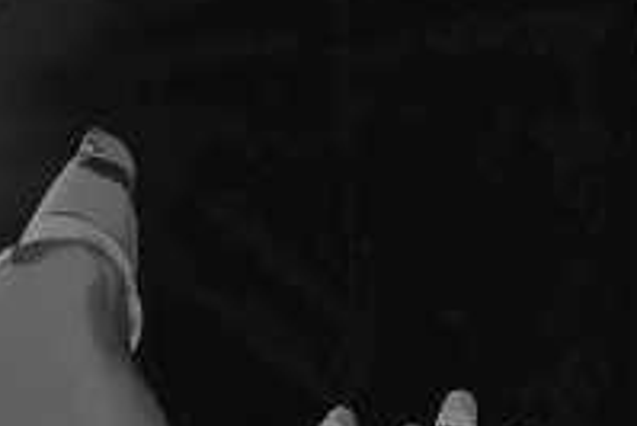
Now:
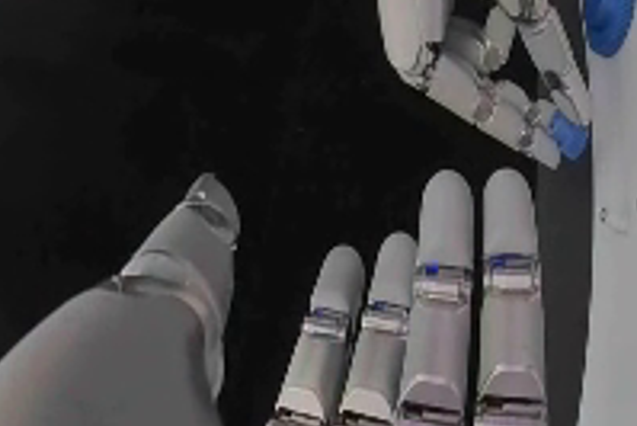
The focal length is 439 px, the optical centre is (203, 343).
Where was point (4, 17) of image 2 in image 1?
[26, 107]
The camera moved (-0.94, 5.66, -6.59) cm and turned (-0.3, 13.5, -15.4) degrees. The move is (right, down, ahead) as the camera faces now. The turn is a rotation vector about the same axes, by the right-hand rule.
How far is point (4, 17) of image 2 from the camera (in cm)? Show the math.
Match in image 1: (26, 107)
Lens distortion: too large to triangulate
Depth by eye ~ 92.8 cm
